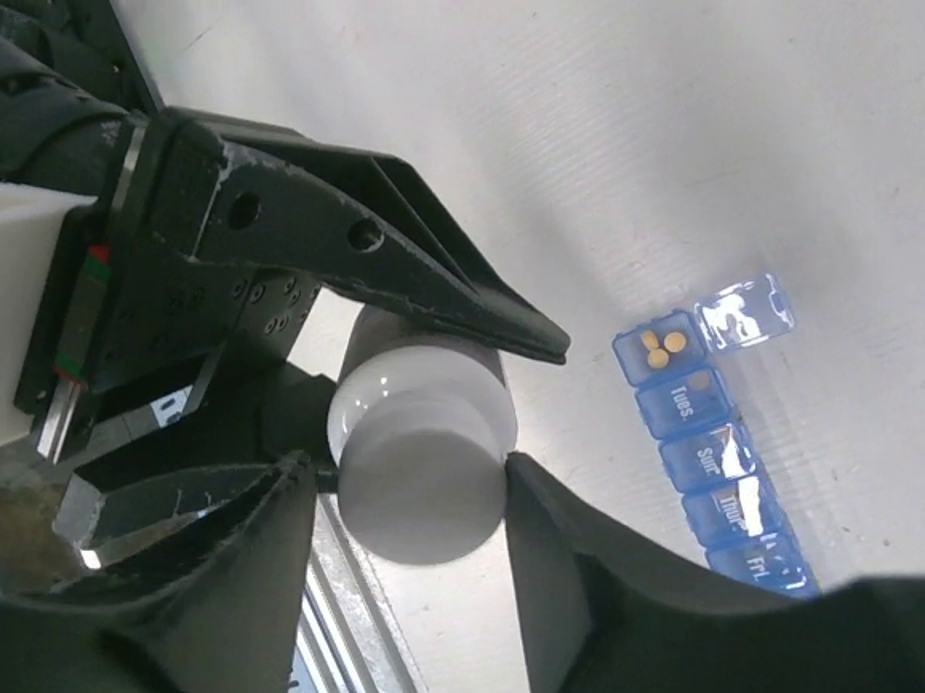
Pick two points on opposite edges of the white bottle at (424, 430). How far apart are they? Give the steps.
True size ≈ 5.8 cm
Endpoints: (388, 559), (452, 336)
Size in pixels = √((452 − 388)² + (559 − 336)²) = 232 px
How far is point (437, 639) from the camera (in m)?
0.40
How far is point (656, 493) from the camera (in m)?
0.33
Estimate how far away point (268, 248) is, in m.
0.12
